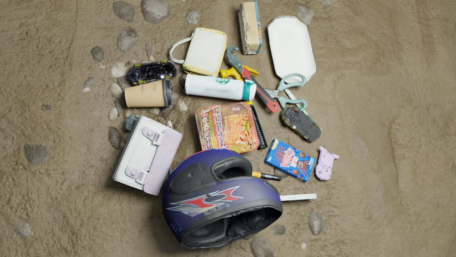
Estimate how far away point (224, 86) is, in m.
1.02
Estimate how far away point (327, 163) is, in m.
1.09
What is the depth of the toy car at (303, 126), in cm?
111.7
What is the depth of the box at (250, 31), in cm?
114.2
